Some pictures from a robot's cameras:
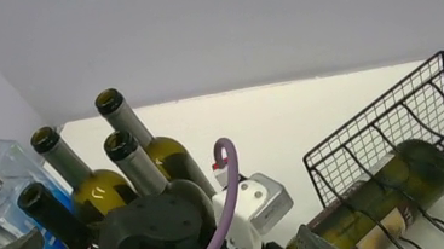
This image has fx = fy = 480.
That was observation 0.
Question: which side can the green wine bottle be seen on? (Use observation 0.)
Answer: right

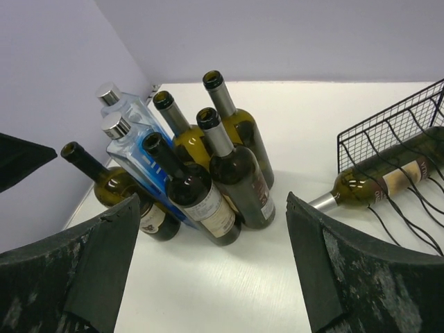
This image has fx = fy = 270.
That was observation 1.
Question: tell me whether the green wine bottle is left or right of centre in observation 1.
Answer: right

